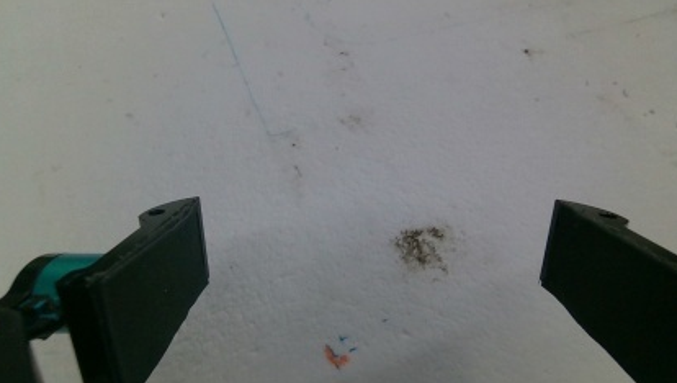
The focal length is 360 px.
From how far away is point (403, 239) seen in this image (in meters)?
0.15

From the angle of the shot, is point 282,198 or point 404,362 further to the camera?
point 282,198

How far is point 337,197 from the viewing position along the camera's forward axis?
0.16m

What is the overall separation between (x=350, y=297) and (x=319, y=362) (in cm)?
2.5

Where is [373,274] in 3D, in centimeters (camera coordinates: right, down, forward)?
(1.4, 3.2, 14.0)

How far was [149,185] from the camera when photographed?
158 mm

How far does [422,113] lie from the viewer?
18.8cm

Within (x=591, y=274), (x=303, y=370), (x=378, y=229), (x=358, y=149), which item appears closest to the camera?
(x=591, y=274)

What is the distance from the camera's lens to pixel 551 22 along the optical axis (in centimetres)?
24.2

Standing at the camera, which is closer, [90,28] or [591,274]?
[591,274]

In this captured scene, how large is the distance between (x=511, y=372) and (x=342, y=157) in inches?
4.30

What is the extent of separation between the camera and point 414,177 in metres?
0.17

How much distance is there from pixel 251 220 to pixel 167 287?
0.254ft

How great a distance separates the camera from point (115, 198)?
154mm

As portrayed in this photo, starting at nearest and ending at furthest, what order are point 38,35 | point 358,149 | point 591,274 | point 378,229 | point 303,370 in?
point 591,274 < point 303,370 < point 378,229 < point 358,149 < point 38,35

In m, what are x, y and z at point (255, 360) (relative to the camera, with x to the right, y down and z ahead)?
(-0.028, 0.058, 0.121)

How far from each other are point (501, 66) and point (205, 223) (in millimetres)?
189

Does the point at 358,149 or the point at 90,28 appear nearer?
the point at 358,149

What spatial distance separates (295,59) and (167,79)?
0.07m

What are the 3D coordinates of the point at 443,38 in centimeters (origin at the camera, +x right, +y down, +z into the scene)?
(6.7, -9.8, 22.6)

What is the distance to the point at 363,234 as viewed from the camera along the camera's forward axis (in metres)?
0.15

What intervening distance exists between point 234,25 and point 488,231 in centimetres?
19.3

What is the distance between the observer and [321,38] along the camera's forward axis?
0.22 meters
